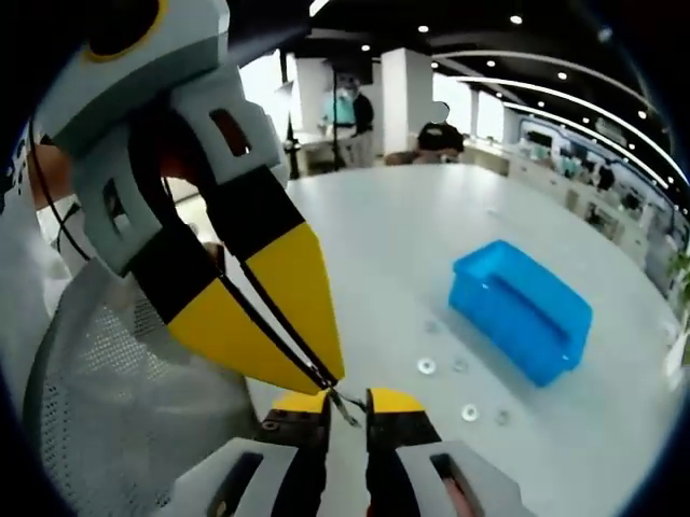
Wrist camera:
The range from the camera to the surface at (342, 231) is 15.2 inches.
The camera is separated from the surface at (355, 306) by 9.8 inches.
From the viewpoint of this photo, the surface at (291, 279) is 2.5 inches away.
